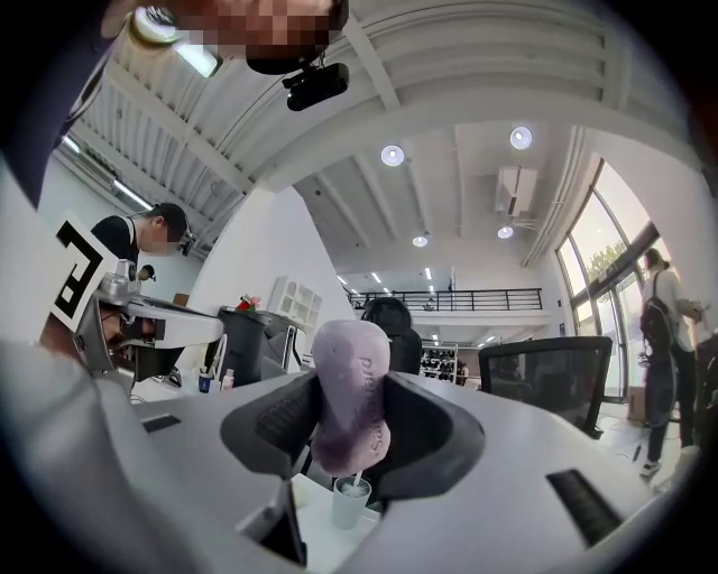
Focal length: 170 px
Q: Between pixel (315, 205) and pixel (338, 315), which is further from where the shot was taken?
A: Pixel (315, 205).
Q: I'm checking: pixel (427, 229) further than 38 ft from the camera?
A: No.
Q: Please report the distance between the lens and pixel (284, 334). No need to be exact.
A: About 4 ft.
Q: What's the spatial distance between pixel (348, 216) and pixel (338, 315)? No need to be exact.
A: Around 12 ft, point to point.
Q: Pixel (258, 164) closer than pixel (208, 330)?
A: No.
Q: So how far is pixel (208, 330) from pixel (427, 229)? No need to be exact.
A: I get 23 ft.
Q: the depth at pixel (348, 216)? No need to be exact.
A: Close to 19 ft.
